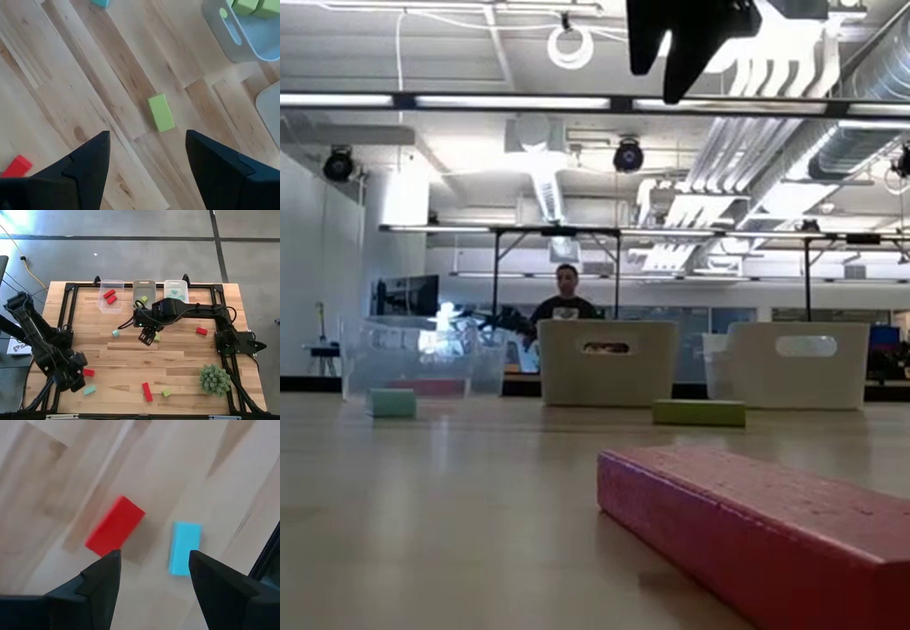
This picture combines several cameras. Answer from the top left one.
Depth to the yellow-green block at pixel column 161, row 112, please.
32 centimetres
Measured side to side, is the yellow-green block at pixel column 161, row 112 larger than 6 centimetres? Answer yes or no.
No
